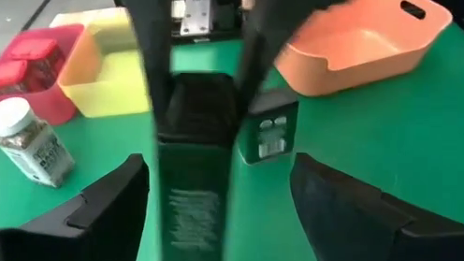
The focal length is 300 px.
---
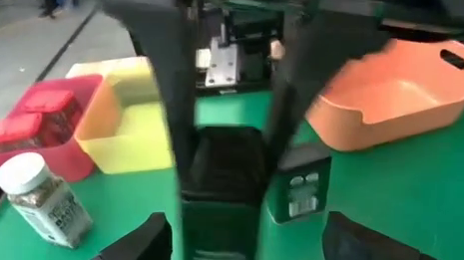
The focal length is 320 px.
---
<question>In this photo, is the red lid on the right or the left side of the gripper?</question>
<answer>Left</answer>
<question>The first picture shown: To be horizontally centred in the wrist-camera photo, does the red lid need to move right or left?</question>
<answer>Right</answer>
